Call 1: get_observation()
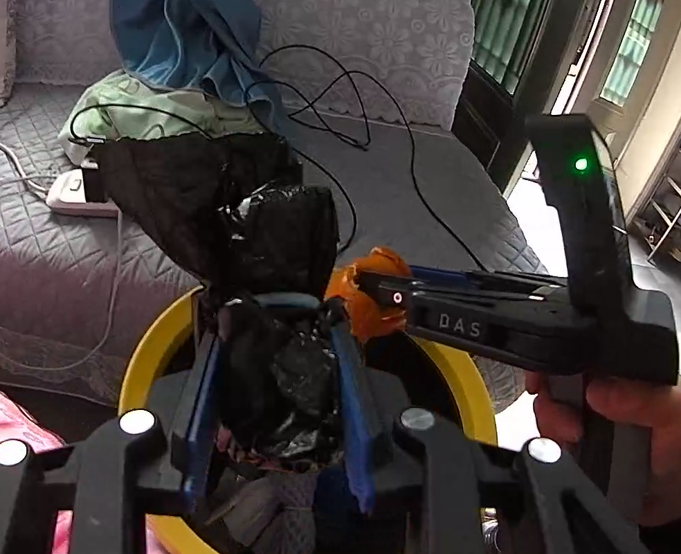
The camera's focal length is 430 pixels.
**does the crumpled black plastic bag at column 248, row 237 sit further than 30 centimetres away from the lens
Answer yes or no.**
no

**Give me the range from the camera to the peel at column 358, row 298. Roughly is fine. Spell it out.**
twenty-five centimetres

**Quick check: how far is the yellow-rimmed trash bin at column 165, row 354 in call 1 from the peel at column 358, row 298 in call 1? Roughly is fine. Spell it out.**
fourteen centimetres

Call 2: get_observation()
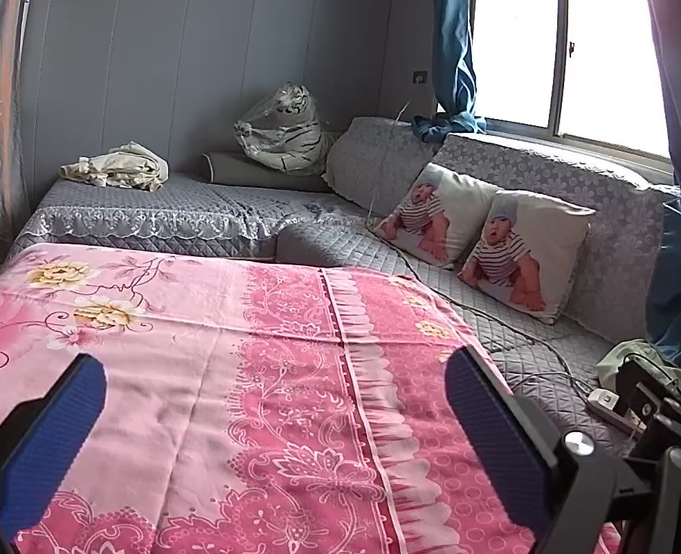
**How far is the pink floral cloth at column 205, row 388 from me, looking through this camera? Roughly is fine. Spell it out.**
forty-one centimetres

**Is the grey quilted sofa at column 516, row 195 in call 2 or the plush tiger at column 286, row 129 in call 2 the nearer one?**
the grey quilted sofa

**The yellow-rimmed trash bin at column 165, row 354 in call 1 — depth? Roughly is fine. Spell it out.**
twenty-eight centimetres

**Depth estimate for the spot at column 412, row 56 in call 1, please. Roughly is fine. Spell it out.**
eighty-four centimetres

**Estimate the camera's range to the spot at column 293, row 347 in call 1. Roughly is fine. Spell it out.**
eleven centimetres

